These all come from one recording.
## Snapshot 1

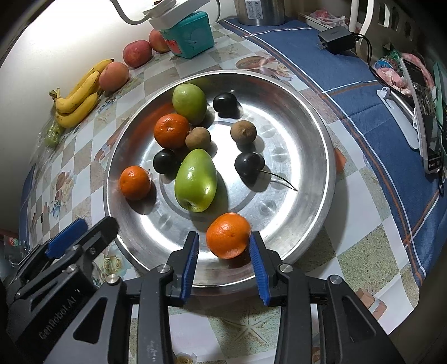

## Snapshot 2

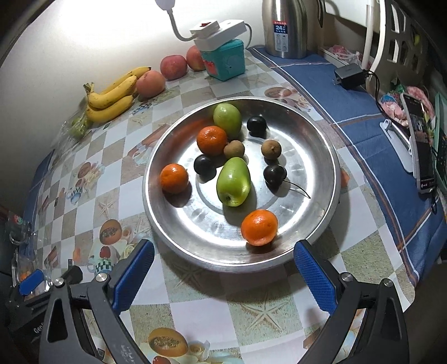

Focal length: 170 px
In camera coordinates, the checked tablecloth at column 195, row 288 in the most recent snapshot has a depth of 16.4 centimetres.
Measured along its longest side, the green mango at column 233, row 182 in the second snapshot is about 5.4 centimetres.
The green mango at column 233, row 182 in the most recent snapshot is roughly 3.5 centimetres across.
